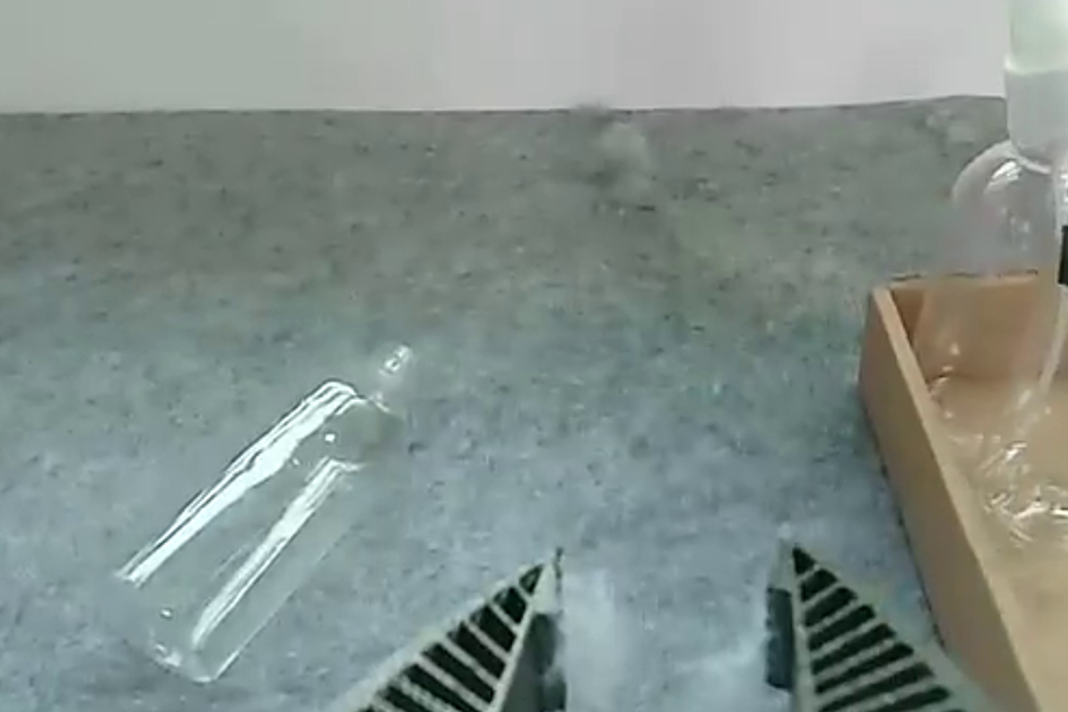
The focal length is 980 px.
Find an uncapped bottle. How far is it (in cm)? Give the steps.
Pixel: (261, 532)
Edge pixels: (144, 648), (407, 386)
Apparent size = sqrt((407 - 144)^2 + (648 - 386)^2) = 371 px
Physical size: about 11.2 cm
Distance = focal length * physical size / apparent size = 980 * 11.2 / 371 = 29.6 cm
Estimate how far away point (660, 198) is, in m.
0.398
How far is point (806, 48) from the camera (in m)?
0.421
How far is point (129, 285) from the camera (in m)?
0.368
